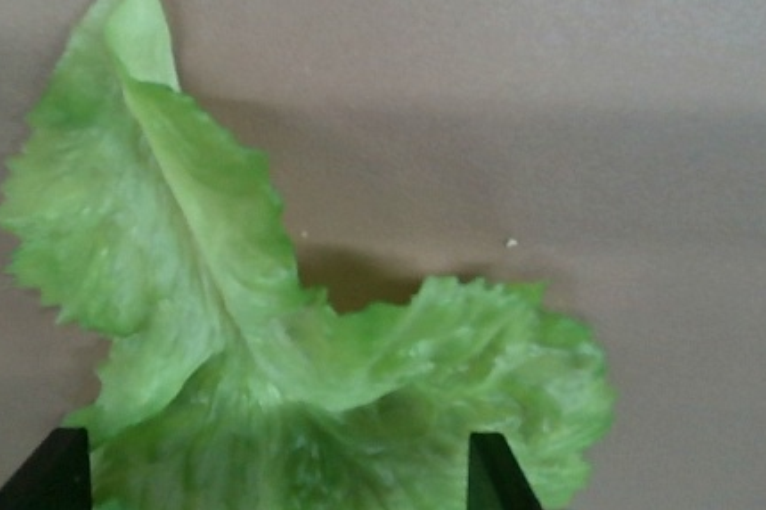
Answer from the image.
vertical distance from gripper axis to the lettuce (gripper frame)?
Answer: 1.1 centimeters up.
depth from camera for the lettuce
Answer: Approximately 14.8 centimeters.
